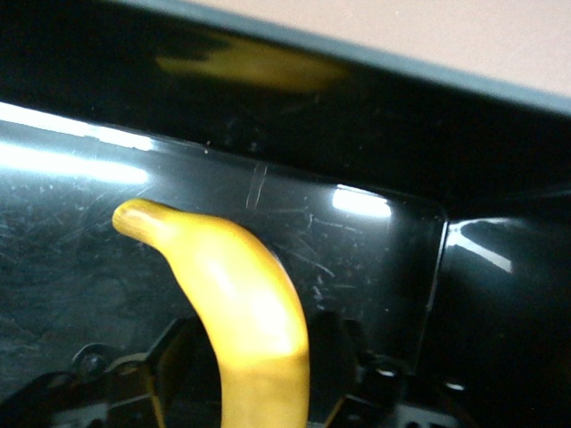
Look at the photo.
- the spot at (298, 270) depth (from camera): 6.4 in
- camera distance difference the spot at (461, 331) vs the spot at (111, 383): 1.5 in
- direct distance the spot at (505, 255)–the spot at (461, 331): 1.5 in
